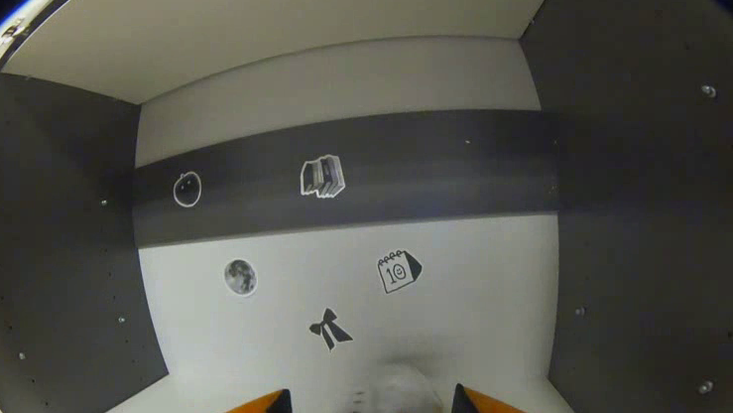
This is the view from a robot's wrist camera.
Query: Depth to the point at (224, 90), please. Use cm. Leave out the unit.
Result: 33
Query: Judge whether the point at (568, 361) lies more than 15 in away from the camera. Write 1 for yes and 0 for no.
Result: 0
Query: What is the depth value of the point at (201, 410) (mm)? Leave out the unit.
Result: 233
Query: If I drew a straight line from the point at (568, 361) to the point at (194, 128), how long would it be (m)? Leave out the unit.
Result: 0.50
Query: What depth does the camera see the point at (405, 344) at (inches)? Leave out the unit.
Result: 11
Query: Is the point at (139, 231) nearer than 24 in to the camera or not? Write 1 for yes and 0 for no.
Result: 1
